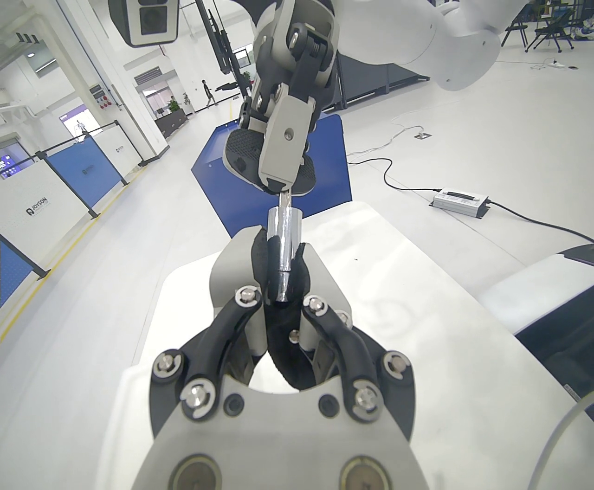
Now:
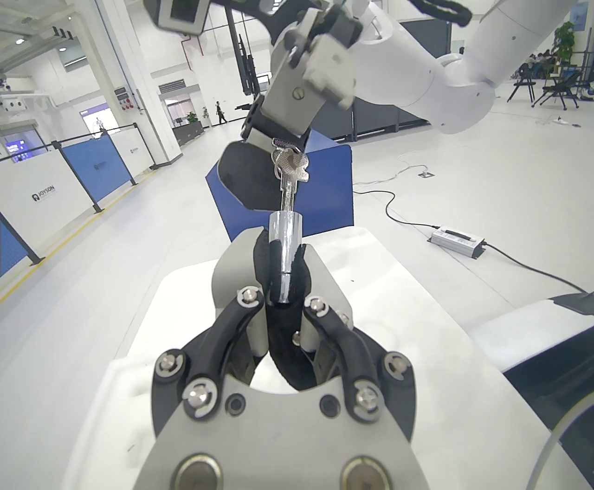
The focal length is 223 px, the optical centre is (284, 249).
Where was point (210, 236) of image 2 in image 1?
[209, 227]
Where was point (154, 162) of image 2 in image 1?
[142, 158]
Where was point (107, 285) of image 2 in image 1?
[116, 289]
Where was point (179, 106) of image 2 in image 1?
[158, 95]
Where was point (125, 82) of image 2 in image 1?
[98, 79]
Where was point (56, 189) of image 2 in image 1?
[49, 200]
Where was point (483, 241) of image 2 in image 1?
[487, 199]
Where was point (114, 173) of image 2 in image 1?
[103, 176]
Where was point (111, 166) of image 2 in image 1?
[99, 168]
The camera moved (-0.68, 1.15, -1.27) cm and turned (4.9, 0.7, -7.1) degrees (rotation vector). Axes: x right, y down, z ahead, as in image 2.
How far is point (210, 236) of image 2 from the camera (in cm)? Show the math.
In image 1: (209, 227)
Lens distortion: small
Corrected for the turn = (209, 227) rotated by (-4.9, -0.7, 7.1) degrees = (209, 237)
Shift in x = 209 - 210 = -1 px, too small to triangulate
Depth by eye ≈ 211.2 cm
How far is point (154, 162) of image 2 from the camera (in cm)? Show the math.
In image 1: (142, 158)
Lens distortion: small
Corrected for the turn = (142, 158) rotated by (-4.9, -0.7, 7.1) degrees = (154, 163)
Shift in y = 163 - 162 = 1 px, too small to triangulate
Depth by eye ≈ 564.4 cm
